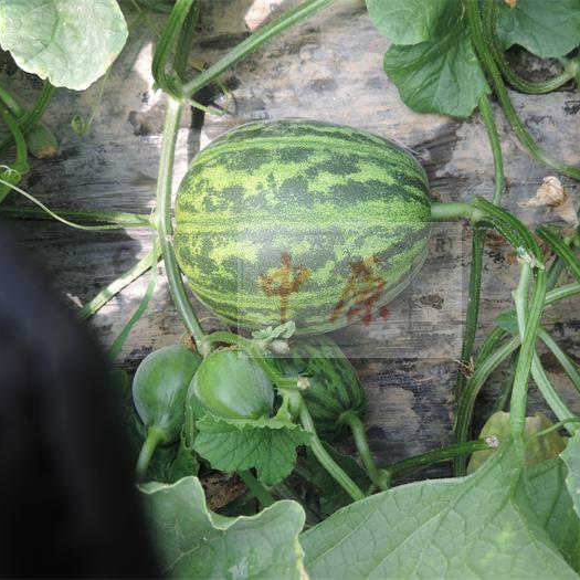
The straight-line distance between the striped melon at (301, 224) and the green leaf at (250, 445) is 0.122 metres.
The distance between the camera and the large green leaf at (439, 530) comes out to 0.627 metres.
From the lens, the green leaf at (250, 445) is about 0.639 metres away.
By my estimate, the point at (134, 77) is 0.756 metres from the camera.
